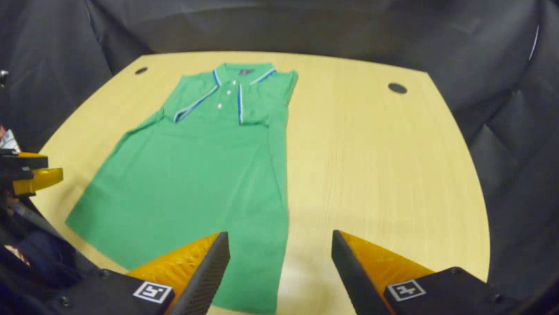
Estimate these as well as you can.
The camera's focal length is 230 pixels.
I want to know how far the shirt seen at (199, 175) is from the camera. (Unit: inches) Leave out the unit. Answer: 13
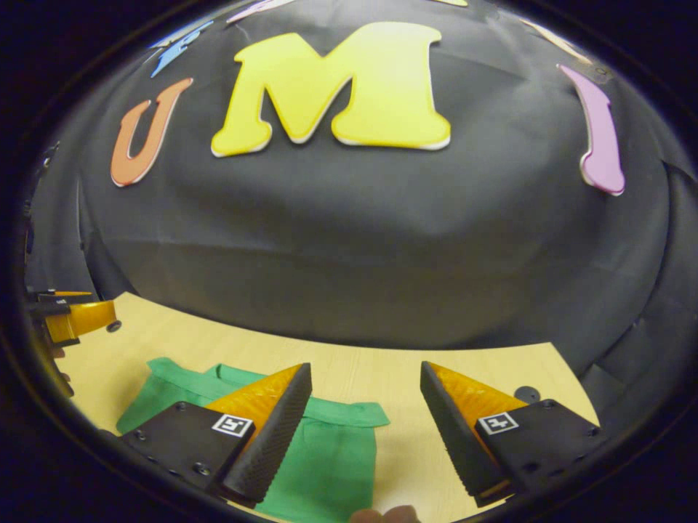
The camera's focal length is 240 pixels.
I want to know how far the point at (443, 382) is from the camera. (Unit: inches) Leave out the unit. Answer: 4
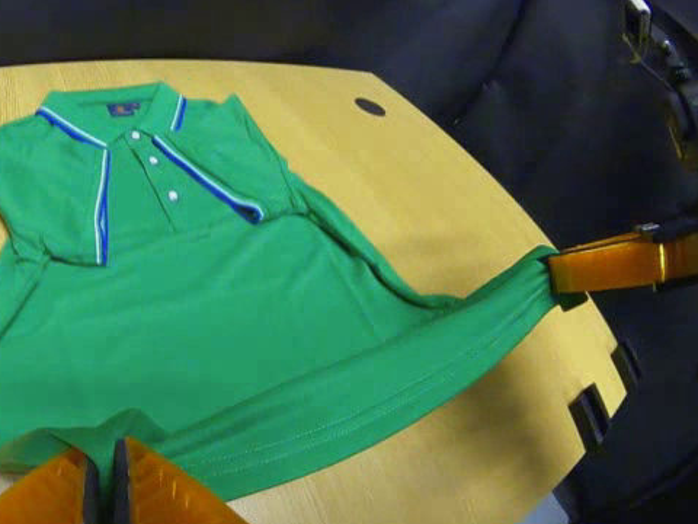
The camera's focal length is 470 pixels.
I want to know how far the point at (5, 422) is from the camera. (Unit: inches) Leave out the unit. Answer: 8
